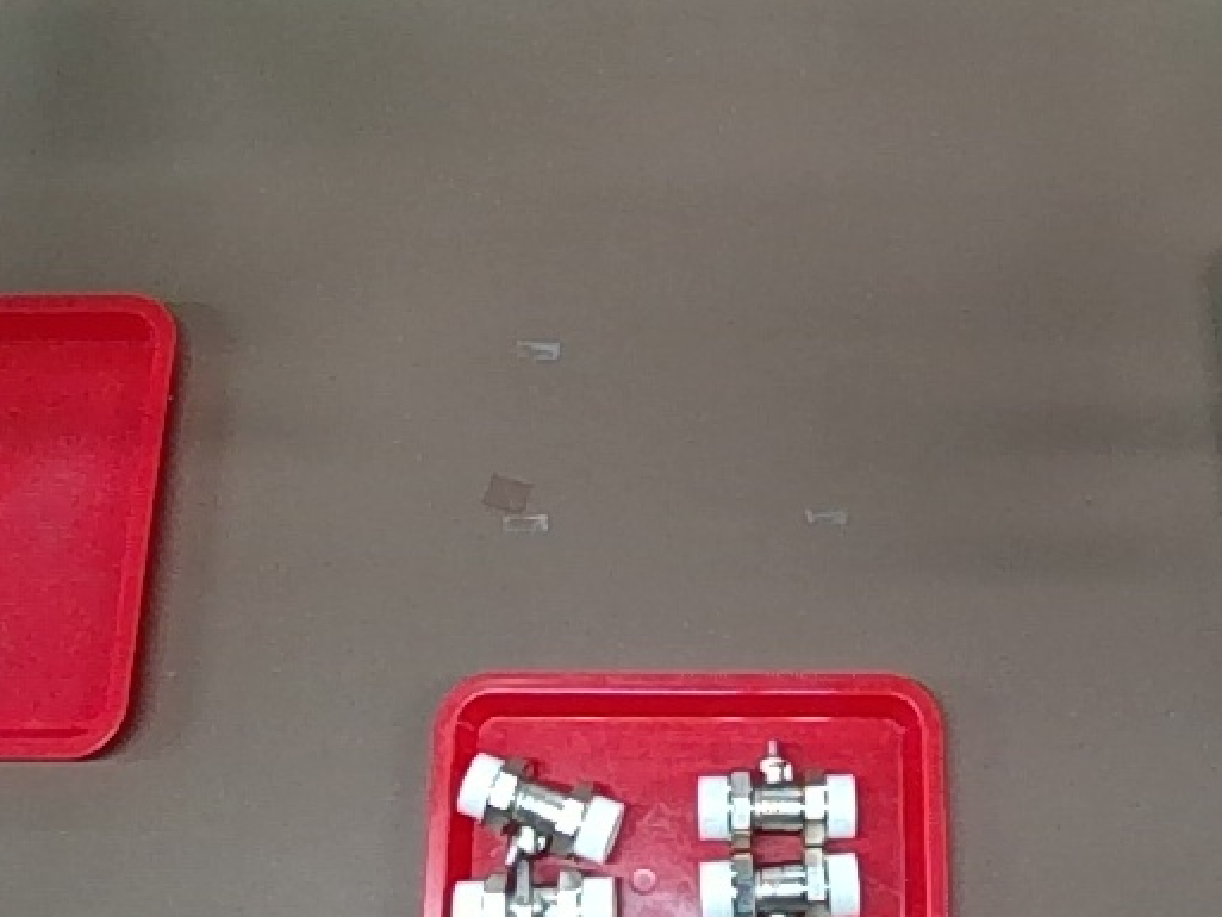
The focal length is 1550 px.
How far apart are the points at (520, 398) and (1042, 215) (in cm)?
41.8
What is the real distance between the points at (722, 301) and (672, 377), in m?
0.071
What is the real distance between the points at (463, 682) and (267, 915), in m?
0.196
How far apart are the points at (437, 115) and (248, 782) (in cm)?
52.2
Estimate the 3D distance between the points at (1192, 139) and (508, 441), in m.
0.574
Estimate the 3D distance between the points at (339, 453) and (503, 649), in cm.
19.0
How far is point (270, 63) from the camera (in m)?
1.224
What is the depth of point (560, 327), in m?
1.155
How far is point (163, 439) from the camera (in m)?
1.113
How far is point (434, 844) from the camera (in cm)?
100.7
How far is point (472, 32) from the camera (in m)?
1.236
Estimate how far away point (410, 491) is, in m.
1.112
